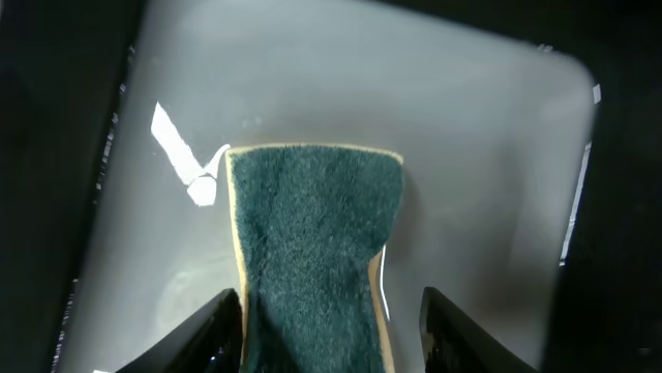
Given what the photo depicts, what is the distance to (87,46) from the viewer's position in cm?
10.0

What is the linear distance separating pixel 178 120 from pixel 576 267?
0.152 m

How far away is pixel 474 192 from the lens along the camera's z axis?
125 millimetres

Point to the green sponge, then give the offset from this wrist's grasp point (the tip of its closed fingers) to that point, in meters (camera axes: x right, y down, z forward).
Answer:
(309, 224), offset (-0.005, -0.024, -0.007)

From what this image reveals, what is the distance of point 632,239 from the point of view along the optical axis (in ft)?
0.352

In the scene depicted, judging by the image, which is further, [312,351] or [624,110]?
[624,110]

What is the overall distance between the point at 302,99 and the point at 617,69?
11.2 cm

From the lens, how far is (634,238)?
4.20 inches

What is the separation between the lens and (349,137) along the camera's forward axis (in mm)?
121

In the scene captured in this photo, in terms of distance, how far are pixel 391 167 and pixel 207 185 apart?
0.215 ft

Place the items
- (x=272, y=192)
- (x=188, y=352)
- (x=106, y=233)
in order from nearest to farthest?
(x=188, y=352) → (x=272, y=192) → (x=106, y=233)

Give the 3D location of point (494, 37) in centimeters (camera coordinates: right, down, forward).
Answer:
(6.1, -5.6, 12.5)

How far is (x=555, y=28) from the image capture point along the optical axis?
0.380ft

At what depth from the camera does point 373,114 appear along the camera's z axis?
122 mm

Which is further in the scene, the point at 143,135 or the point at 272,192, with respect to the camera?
the point at 143,135

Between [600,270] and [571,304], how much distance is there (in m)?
0.016

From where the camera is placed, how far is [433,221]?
12.4cm

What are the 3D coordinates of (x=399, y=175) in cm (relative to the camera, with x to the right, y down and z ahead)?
(1.9, -0.3, 9.2)
